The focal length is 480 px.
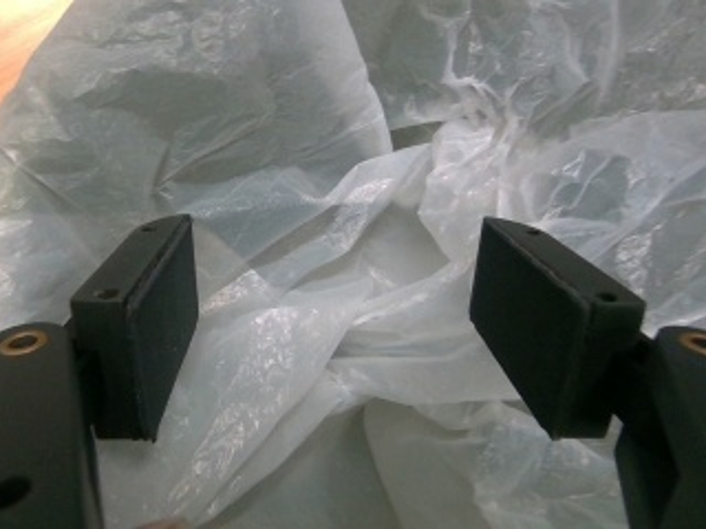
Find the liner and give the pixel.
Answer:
(360, 320)

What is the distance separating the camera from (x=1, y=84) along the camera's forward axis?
27.7 cm

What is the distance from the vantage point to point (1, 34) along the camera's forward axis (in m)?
0.286

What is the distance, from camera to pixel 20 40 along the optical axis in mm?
288

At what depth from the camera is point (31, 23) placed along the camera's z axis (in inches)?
11.56
